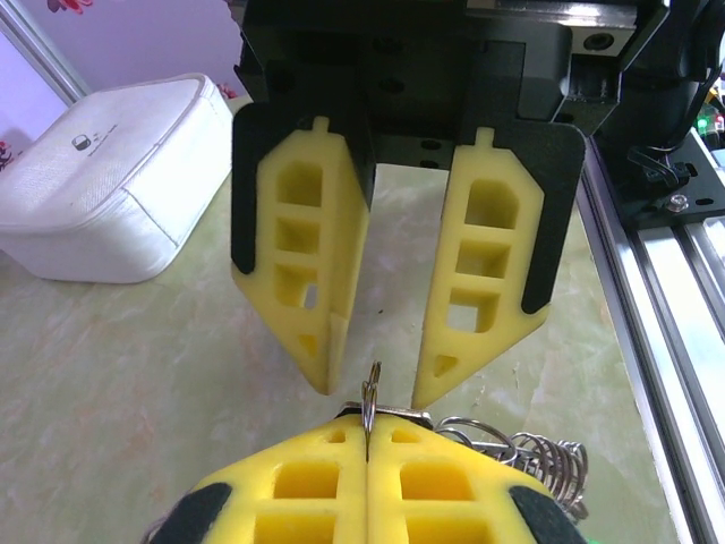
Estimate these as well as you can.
> Camera-to-point [109, 280] range? Write numbers in words.
Four hundred sixty-five millimetres.
> Camera-to-point [103, 328] range? Write numbers in words.
Four hundred thirty-four millimetres.
> Camera-to-point [8, 211] range? Write numbers in words.
Four hundred forty millimetres.
> Camera-to-point [179, 151] range? Write numbers in words.
Four hundred sixty-eight millimetres.
> Camera-to-point [640, 73] range? Write numbers in words.
Three hundred two millimetres.
> Camera-to-point [75, 169] range? Write numbers in words.
Four hundred sixty millimetres.
> How far does point [121, 398] sit from point [179, 151]? Write numbers in words.
Two hundred fifty-three millimetres.
> distance from point [75, 169] to point [103, 328]? Write numbers in words.
One hundred seventy millimetres.
